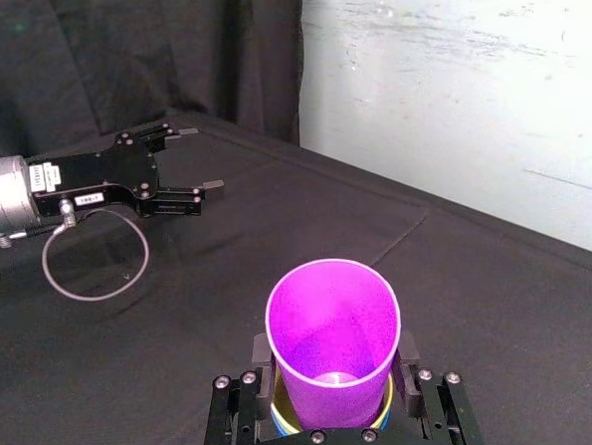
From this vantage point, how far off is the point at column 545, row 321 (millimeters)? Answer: The depth is 339 mm.
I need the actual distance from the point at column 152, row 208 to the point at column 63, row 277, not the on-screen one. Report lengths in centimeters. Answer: Around 15.8 cm, point to point.
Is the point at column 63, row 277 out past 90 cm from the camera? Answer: no
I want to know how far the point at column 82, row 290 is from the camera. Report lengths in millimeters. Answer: The depth is 398 mm.
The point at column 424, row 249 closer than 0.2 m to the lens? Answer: no
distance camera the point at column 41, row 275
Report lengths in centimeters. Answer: It's 42.0 cm away.
